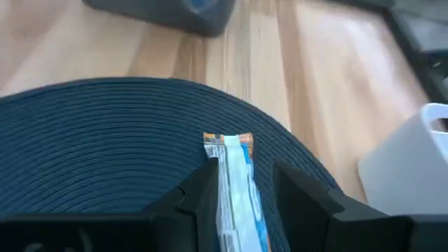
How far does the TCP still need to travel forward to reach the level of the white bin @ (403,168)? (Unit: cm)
6.3 centimetres.
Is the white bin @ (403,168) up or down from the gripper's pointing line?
It's down in the gripper's frame.
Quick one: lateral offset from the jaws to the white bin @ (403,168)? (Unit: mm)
133 millimetres right or so.
